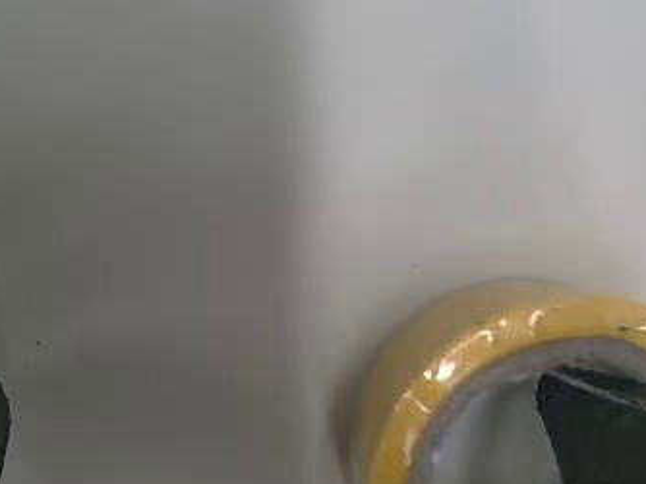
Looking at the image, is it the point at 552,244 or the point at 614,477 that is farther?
the point at 552,244

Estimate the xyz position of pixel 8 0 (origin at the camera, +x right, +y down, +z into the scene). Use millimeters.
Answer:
(-38, -29, 89)

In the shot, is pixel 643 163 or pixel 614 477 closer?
pixel 614 477

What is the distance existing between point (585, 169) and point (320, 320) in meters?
0.041

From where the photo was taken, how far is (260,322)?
9.9cm

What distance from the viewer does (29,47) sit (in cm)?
9.0

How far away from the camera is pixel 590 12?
4.14 inches

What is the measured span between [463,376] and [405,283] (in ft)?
0.063

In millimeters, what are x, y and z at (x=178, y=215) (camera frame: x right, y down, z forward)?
(-19, -3, 96)

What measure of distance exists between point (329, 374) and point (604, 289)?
0.131 feet

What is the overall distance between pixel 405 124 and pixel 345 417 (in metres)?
0.040

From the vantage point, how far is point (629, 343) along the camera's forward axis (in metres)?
0.091

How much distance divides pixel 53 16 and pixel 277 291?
4.4 cm

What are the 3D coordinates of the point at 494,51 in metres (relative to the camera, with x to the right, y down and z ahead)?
(0.022, -0.024, 0.103)

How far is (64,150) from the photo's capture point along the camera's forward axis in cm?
9.2

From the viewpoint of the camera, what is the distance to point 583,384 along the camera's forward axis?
0.092 m

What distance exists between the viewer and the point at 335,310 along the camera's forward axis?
10.2cm

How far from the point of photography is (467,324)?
0.090 m

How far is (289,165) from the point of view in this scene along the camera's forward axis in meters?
0.099
